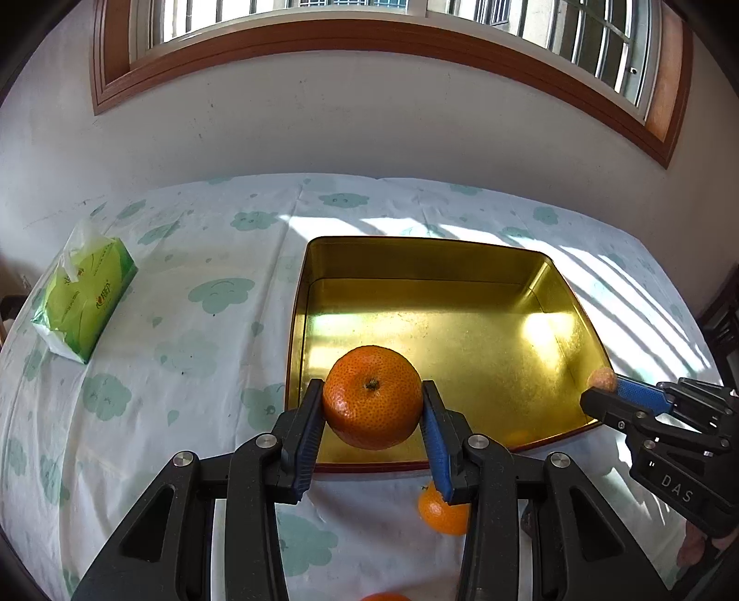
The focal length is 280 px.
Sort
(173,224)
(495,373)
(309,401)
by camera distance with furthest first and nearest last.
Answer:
(173,224) > (495,373) > (309,401)

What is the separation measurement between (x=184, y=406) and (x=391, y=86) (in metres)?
0.564

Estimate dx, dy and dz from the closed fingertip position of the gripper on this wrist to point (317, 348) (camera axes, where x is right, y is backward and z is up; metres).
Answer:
(-0.040, -0.084, 0.007)

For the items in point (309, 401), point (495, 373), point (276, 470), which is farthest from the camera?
point (495, 373)

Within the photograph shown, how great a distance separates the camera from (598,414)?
4.84 inches

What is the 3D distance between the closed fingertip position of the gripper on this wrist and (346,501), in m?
0.083

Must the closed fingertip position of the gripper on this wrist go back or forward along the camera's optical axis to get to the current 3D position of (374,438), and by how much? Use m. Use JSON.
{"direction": "back", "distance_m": 0.038}

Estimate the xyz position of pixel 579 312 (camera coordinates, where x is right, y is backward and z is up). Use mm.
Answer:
(185, -202, 0)

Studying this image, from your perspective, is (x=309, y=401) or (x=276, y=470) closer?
(x=276, y=470)

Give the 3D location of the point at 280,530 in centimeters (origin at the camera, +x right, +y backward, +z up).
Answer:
(-5.4, -12.7, -13.1)

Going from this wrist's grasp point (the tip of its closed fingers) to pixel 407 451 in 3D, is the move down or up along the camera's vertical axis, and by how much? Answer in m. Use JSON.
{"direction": "down", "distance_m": 0.056}

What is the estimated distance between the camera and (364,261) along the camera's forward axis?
24.9 centimetres

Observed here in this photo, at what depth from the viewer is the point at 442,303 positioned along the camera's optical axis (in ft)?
0.837

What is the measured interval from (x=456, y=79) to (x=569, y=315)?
0.467m

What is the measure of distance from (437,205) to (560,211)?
273 millimetres

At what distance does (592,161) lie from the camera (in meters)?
0.457

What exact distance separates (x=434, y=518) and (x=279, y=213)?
0.353 metres

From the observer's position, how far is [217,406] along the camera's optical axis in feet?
0.571

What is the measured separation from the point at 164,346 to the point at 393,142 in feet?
1.683

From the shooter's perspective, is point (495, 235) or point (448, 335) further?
point (495, 235)

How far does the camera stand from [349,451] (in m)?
0.166

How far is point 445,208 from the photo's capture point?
375mm

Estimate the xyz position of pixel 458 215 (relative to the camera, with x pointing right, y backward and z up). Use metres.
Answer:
(0.125, -0.369, 0.137)

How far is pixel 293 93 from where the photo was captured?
40.3cm

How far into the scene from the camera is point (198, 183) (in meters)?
0.389

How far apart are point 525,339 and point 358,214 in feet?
0.802
